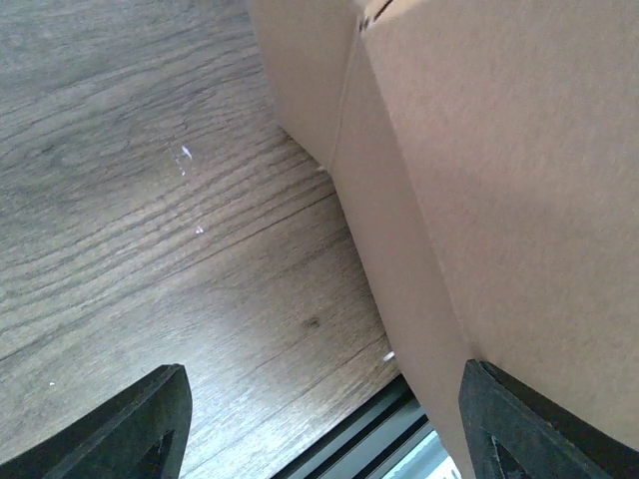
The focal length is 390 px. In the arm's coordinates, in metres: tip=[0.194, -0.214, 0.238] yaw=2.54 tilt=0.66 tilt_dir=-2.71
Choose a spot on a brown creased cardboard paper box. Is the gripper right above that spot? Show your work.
Brown creased cardboard paper box: at (471, 127)
Where the gripper would land: (217, 322)
Offset right in the picture ≈ 0.037 m
Offset up in the picture ≈ 0.065 m
Picture right, in the arm's axes = (cos(yaw), sin(yaw)) = (cos(2.54), sin(2.54)) = (-0.824, 0.566)
Picture up, in the arm's axes = (-sin(yaw), cos(yaw)) = (-0.566, -0.824)
Move = offset right × picture right + offset up × picture up = 0.037 × (-0.824, 0.566) + 0.065 × (-0.566, -0.824) = (-0.067, -0.033) m
New position = tip + move = (0.194, -0.214) + (-0.067, -0.033) = (0.127, -0.247) m
Distance to move = √((-0.067)² + (-0.033)²) = 0.075 m
Lined up (within 0.02 m)? 0.075 ≥ 0.02, so no
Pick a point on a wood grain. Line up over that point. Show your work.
Wood grain: at (150, 256)
Where the gripper would land: (217, 322)
Offset right in the picture ≈ -0.050 m
Offset up in the picture ≈ 0.050 m
Picture right, in the arm's axes = (cos(yaw), sin(yaw)) = (cos(2.54), sin(2.54)) = (-0.824, 0.566)
Picture up, in the arm's axes = (-sin(yaw), cos(yaw)) = (-0.566, -0.824)
Move = offset right × picture right + offset up × picture up = -0.050 × (-0.824, 0.566) + 0.050 × (-0.566, -0.824) = (0.013, -0.070) m
New position = tip + move = (0.194, -0.214) + (0.013, -0.070) = (0.207, -0.284) m
Distance to move = √(0.013² + (-0.070)²) = 0.071 m
Lined up to begin with (within 0.02 m)? 0.071 ≥ 0.02, so no
